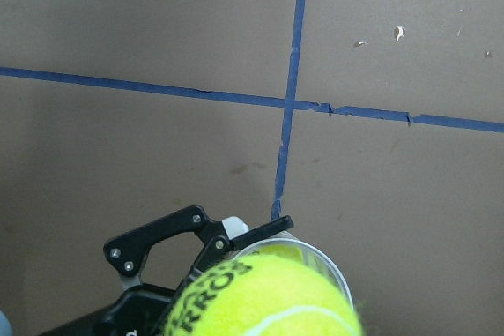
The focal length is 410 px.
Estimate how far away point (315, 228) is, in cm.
42.8
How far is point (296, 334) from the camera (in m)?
0.142
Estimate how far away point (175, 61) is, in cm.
45.7
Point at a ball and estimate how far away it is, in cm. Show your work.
Location: (260, 311)
Opposite edges: (171, 311), (353, 311)
Apparent size = 353 − 171 = 182 px
Real size ≈ 7.0 cm
Depth = focal length × real size ÷ apparent size = 410 × 7.0 ÷ 182 = 15.8 cm
